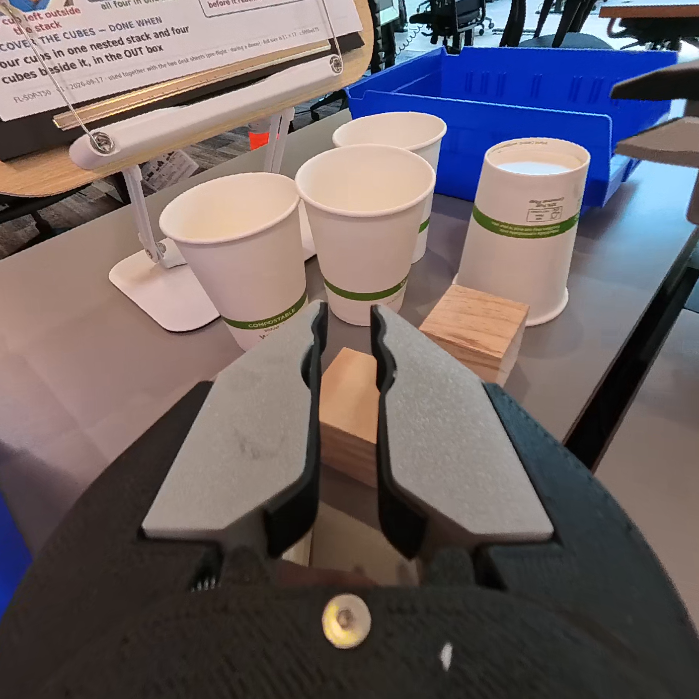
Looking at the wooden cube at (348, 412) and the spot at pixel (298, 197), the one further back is the spot at pixel (298, 197).
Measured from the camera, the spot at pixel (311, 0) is 0.31 metres away.
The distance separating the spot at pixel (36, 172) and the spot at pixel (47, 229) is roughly 1.98 metres.
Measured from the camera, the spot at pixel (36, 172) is 0.23 metres away.
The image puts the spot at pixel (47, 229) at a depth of 1.77 metres.
